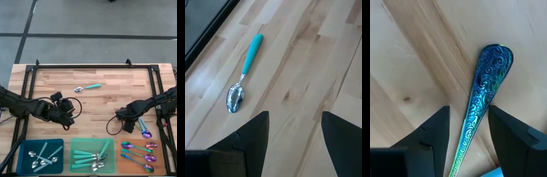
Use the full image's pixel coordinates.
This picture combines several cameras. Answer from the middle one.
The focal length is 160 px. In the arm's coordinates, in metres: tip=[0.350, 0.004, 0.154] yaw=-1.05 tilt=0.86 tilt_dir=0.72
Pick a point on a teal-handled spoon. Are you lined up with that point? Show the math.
Teal-handled spoon: at (245, 69)
Where the gripper would land if it went straight down: (312, 149)
Error right in the image: about -0.125 m
Error up in the image: about 0.166 m
Image right, in the arm's axes = (cos(yaw), sin(yaw)) = (cos(-1.05), sin(-1.05)) = (0.498, -0.867)
Image up, in the arm's axes = (-sin(yaw), cos(yaw)) = (0.867, 0.498)
Move = error right * image right + error up * image up = -0.125 * (0.498, -0.867) + 0.166 * (0.867, 0.498) = (0.082, 0.191) m
New position = tip + move = (0.350, 0.004) + (0.082, 0.191) = (0.432, 0.195) m
Distance to move = sqrt(0.082^2 + 0.191^2) = 0.208 m
Lined up (within 0.02 m)? 0.208 >= 0.02, so no
